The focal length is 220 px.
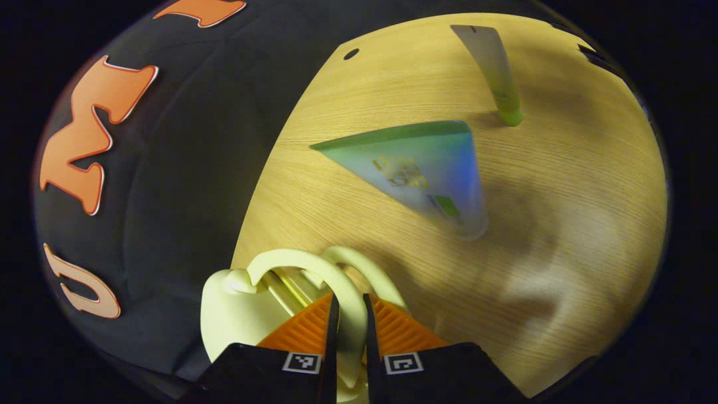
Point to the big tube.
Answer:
(423,178)

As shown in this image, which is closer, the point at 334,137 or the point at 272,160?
the point at 334,137

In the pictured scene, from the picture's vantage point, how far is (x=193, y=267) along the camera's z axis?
432 mm

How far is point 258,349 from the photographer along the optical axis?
64 mm

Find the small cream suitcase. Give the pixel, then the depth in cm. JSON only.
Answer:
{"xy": [238, 303], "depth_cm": 14.9}

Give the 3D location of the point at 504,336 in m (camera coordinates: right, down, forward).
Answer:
(0.147, 0.148, 0.131)

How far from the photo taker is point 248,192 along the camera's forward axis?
525mm

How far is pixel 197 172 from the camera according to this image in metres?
0.391

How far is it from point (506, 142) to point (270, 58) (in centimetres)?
58.4

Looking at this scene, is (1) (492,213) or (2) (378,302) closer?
(2) (378,302)

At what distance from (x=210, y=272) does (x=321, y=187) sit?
0.470m

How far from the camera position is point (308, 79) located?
54.2cm

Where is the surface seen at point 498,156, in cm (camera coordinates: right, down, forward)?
(15.7, -5.9, 19.7)

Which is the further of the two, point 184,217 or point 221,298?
point 184,217

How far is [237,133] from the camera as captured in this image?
44.9 cm

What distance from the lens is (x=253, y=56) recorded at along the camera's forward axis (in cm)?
36.8

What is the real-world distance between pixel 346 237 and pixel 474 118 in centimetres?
25.7

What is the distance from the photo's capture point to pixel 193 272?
434mm

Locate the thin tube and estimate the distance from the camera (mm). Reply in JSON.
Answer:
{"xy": [495, 71], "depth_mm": 116}

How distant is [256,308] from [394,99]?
0.384 meters
